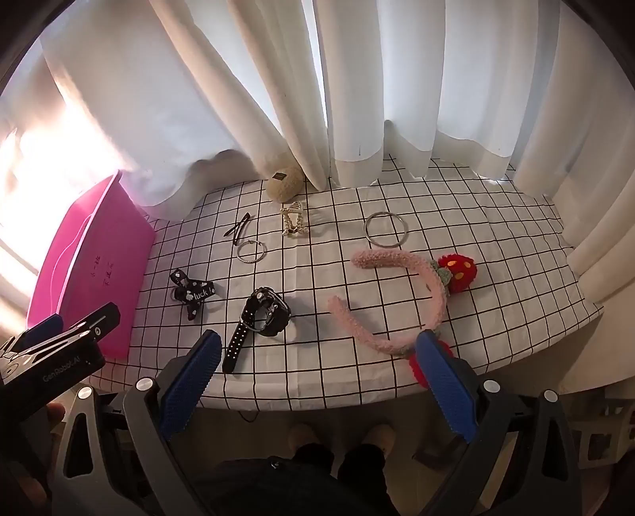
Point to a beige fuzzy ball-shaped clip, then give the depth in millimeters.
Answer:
(284, 182), 422 millimeters

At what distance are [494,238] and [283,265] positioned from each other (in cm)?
37.3

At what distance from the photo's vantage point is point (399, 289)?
0.340 m

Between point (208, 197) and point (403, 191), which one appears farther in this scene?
point (208, 197)

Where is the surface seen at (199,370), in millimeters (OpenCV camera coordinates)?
(-50, 41, 87)

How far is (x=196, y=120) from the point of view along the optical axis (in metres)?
0.357

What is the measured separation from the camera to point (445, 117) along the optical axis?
1.180 ft

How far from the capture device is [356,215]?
412 mm

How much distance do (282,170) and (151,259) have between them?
341mm

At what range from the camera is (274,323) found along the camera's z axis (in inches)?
11.85

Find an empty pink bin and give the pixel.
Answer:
(91, 261)

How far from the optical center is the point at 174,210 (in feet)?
1.503

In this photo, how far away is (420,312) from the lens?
1.045ft

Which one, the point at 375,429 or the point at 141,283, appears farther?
the point at 375,429

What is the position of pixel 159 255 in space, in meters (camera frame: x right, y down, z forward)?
(-0.342, -0.031, 0.444)

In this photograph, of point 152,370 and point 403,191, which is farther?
point 403,191

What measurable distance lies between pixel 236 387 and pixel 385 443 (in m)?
0.791

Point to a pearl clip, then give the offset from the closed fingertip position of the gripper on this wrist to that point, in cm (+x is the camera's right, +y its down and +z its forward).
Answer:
(292, 224), offset (-4.8, -11.8, 29.5)

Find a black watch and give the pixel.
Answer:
[263, 313]

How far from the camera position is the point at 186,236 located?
1.489 feet
